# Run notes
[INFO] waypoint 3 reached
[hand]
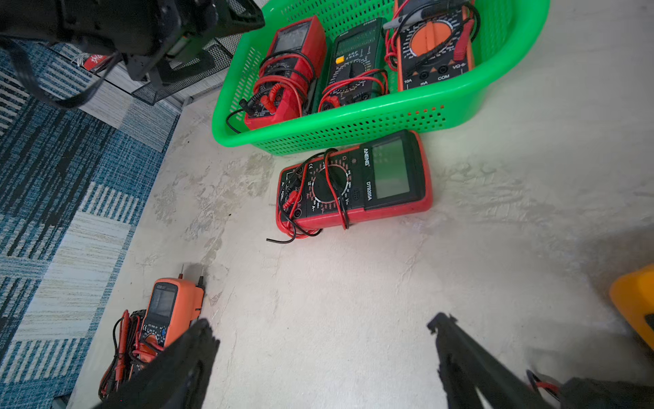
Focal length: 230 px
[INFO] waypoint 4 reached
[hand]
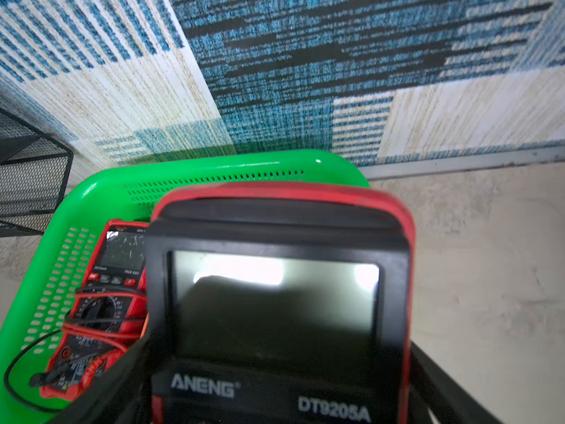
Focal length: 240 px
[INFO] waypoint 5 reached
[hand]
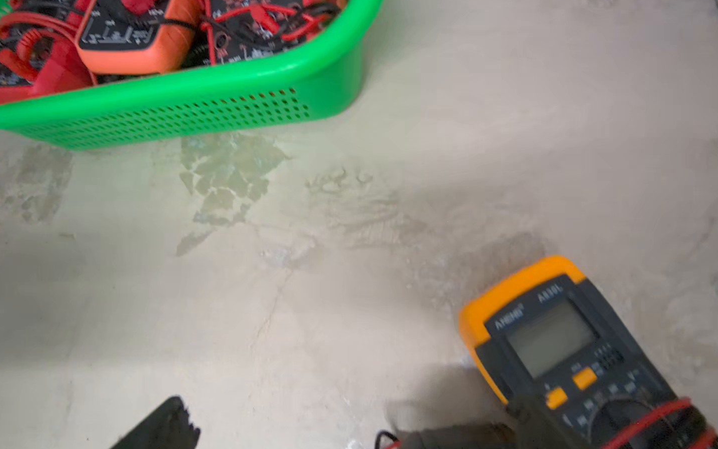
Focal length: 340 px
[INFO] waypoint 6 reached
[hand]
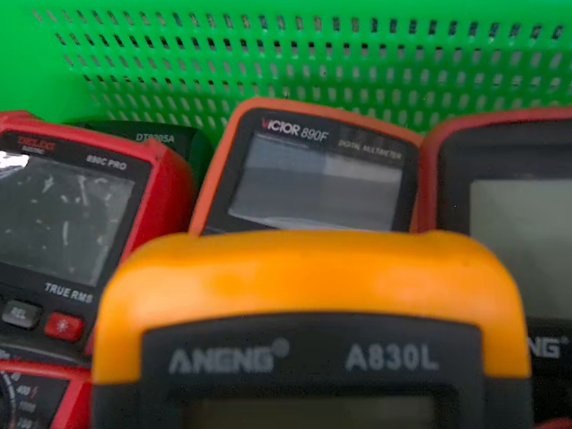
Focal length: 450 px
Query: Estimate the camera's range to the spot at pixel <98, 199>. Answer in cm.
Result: 17.1 cm.
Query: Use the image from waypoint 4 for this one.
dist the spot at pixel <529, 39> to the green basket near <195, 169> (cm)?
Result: 36.2 cm.
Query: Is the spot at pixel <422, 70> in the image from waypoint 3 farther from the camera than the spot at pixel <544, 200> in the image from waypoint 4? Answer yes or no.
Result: No.
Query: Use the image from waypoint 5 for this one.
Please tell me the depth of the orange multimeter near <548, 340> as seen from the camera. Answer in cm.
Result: 17.1 cm.
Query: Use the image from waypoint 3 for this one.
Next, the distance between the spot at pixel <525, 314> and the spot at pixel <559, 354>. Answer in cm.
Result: 2.8 cm.
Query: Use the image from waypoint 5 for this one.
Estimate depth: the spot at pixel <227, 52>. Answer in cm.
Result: 23.2 cm.
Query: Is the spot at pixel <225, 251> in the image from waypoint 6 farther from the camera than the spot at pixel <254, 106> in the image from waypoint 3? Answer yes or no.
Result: No.
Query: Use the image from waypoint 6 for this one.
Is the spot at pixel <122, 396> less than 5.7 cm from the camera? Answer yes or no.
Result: No.
